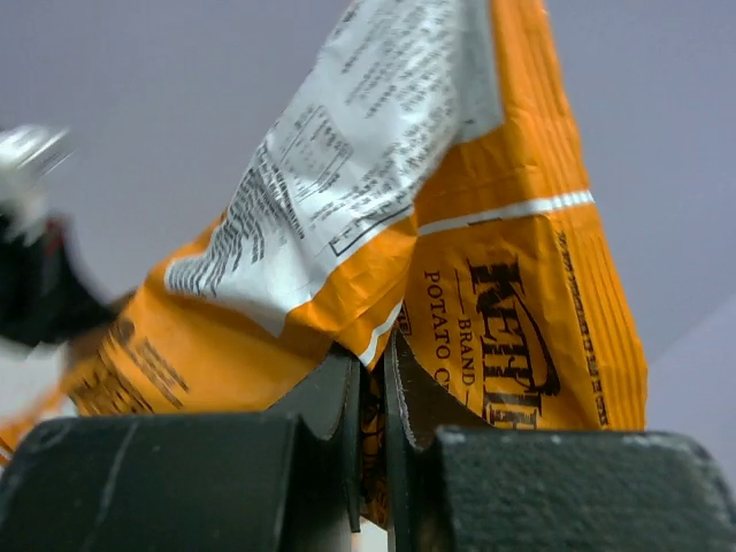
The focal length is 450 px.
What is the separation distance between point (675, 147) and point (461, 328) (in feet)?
1.845

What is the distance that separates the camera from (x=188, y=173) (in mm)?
541

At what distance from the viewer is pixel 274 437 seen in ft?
0.113

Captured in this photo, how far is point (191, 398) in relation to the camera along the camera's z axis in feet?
0.466

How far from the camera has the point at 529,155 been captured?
0.385ft

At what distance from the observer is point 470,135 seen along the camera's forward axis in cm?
12.4

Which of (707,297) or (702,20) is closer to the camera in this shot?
(702,20)

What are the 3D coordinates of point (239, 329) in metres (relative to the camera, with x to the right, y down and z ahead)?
(-0.042, 0.014, 0.139)

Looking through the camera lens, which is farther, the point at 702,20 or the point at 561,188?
the point at 702,20

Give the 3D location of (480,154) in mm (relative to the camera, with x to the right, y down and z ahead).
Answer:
(28, -35, 124)

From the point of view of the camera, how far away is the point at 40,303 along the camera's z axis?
1.013 feet

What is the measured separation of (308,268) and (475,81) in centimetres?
6.6

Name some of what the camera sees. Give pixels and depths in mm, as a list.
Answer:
- tall yellow-orange packet [518, 265]: 125 mm

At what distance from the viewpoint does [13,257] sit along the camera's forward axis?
0.289 meters

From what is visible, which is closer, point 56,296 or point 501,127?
point 501,127

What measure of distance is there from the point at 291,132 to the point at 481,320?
0.259 ft

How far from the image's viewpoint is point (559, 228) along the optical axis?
4.68 inches

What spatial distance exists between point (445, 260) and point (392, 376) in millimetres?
49
